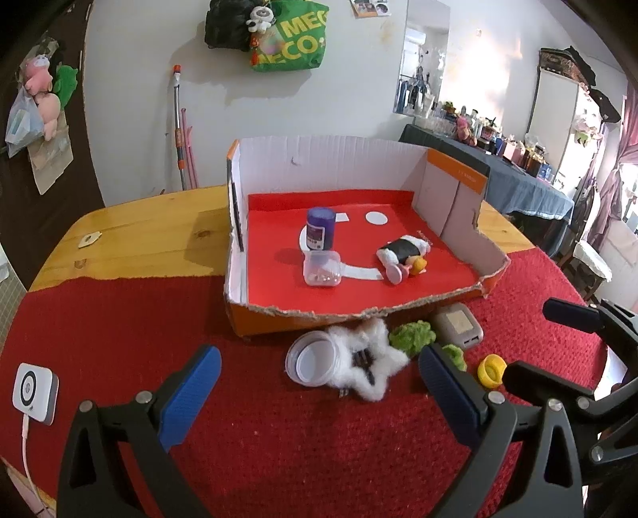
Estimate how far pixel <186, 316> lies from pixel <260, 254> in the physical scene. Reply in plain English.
That's roughly 10.4 centimetres.
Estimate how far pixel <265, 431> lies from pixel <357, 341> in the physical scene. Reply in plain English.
That's roughly 9.4 centimetres.
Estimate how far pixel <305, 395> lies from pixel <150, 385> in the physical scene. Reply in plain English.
That's roughly 12.4 centimetres.
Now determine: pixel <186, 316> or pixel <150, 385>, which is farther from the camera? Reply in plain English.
The more distant is pixel <186, 316>.
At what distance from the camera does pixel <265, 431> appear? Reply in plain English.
13.6 centimetres from the camera.
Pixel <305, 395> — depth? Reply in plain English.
Approximately 15.8 centimetres.
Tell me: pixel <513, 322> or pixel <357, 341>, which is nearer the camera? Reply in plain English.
Pixel <357, 341>, it seems.
